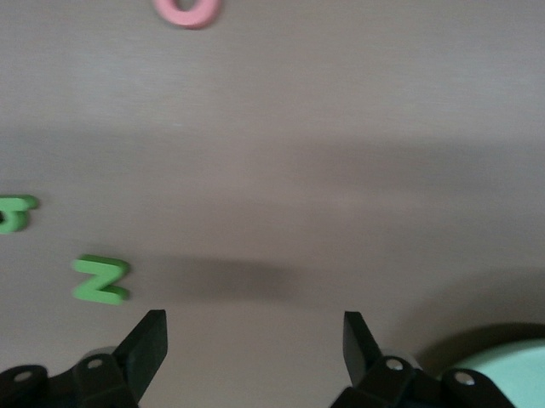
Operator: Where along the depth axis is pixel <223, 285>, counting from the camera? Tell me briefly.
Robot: In camera coordinates, pixel <223, 285> has a depth of 0.224m.
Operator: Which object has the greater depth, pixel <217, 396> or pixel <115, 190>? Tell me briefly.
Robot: Between pixel <217, 396> and pixel <115, 190>, the object deeper in the scene is pixel <217, 396>.
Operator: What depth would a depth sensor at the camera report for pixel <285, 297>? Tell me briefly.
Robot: From the viewpoint of this photo, pixel <285, 297> is 0.224m away.
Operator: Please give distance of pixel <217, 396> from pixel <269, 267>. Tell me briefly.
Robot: The estimated distance from pixel <269, 267> to pixel <217, 396> is 0.115m.
